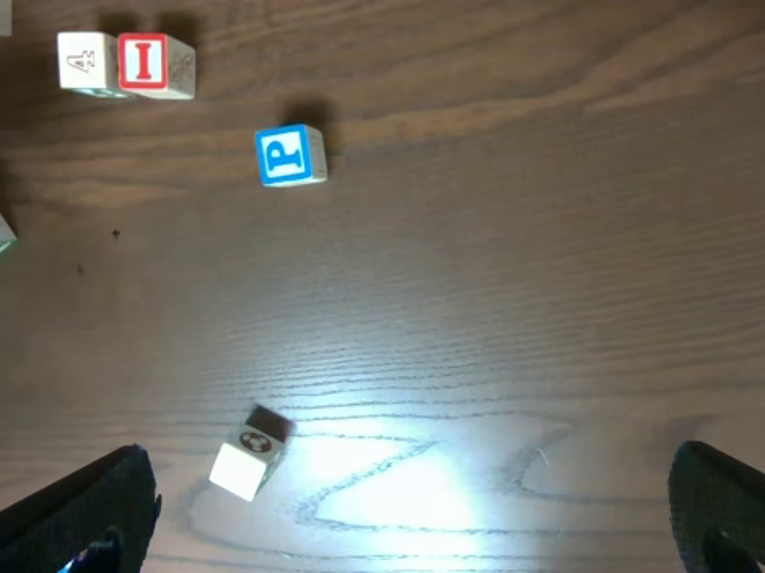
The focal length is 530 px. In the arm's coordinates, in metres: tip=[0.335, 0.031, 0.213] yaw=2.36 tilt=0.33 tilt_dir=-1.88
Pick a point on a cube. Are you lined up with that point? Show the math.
Cube: at (290, 145)
Spot straight below the gripper: (464, 298)
Error right in the picture ≈ -0.094 m
Error up in the picture ≈ 0.086 m
Picture right, in the arm's axes = (cos(yaw), sin(yaw)) = (cos(2.36), sin(2.36)) = (-0.710, 0.704)
Picture up, in the arm's axes = (-sin(yaw), cos(yaw)) = (-0.704, -0.710)
Move = error right * picture right + error up * picture up = -0.094 * (-0.710, 0.704) + 0.086 * (-0.704, -0.710) = (0.006, -0.127) m
New position = tip + move = (0.335, 0.031) + (0.006, -0.127) = (0.341, -0.096) m
Length of the move = sqrt(0.006^2 + (-0.127)^2) = 0.127 m
Lined up (within 0.02 m)? 0.127 >= 0.02, so no
